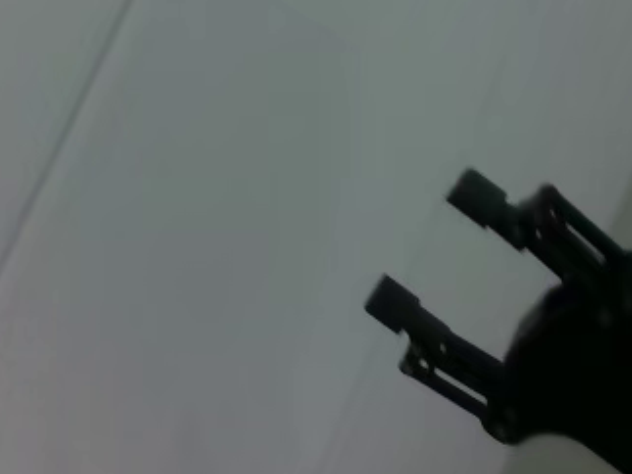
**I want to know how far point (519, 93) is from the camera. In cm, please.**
I'd say 80.1 cm.

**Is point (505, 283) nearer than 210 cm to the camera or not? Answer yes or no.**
Yes

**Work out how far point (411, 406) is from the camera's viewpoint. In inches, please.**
33.9 in, roughly.

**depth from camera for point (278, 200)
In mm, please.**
Approximately 621 mm.

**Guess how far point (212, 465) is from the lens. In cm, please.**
About 67.4 cm from the camera.

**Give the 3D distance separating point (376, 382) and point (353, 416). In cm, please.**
They're about 2.7 cm apart.

